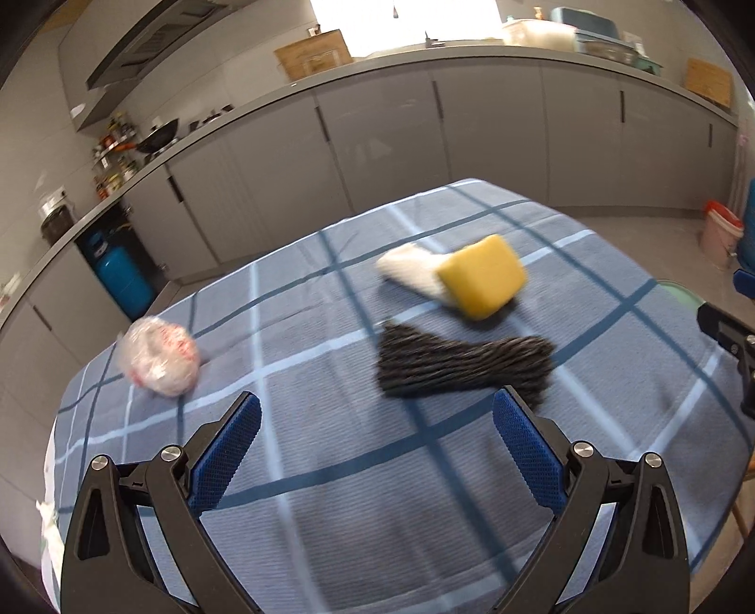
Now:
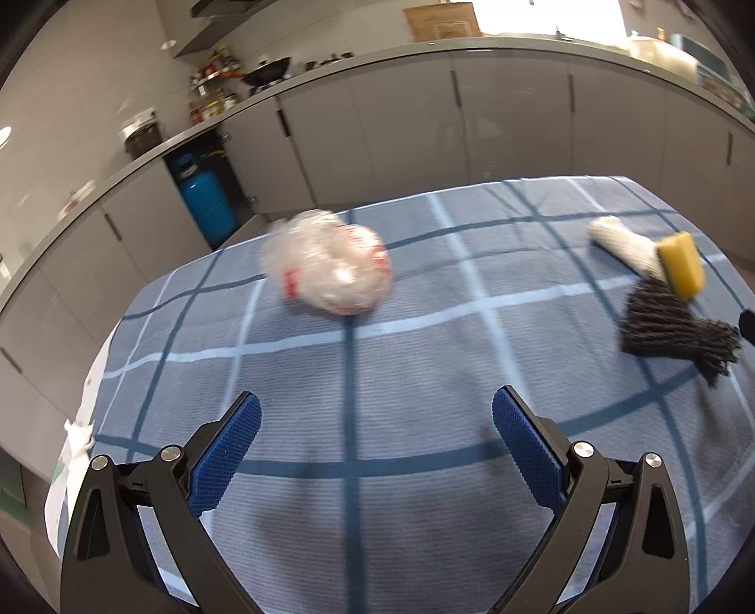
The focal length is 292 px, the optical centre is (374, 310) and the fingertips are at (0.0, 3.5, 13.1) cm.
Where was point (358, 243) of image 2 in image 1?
[167, 342]
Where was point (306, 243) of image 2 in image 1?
[136, 348]
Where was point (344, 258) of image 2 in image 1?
[159, 356]
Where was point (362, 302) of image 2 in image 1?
[180, 386]
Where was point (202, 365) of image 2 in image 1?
[107, 445]
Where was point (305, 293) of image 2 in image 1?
[146, 385]
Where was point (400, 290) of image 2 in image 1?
[212, 368]
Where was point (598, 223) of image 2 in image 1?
[383, 258]
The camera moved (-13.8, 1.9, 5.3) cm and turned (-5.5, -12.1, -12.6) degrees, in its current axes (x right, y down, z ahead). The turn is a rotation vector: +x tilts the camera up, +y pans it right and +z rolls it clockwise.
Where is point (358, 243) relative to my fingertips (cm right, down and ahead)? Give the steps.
Same point in image 1: (167, 342)
Lens distortion: too large to triangulate
Depth by eye ~ 22.0 cm
Right of the camera = (x - centre x) * depth / focal length = (358 - 374) * 22.0 / 292 = -1.2 cm
Down from the camera = (y - centre y) * depth / focal length = (243 - 310) * 22.0 / 292 = -5.0 cm
Offset = (right, down, depth) - fingertips = (-1.2, -5.0, 22.0) - (0.0, 3.5, 13.1) = (-1.2, -8.5, 8.9) cm
Would the fingertips close on that exact spot? no
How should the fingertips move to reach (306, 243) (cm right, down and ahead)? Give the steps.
Same point in image 1: (136, 348)
Lens distortion: too large to triangulate
Depth by eye ~ 21.6 cm
Right of the camera ~ -5.2 cm
Down from the camera ~ -5.1 cm
Offset = (right, down, depth) - fingertips = (-5.2, -5.1, 21.6) - (0.0, 3.5, 13.1) = (-5.2, -8.6, 8.5) cm
Would the fingertips close on that exact spot? no
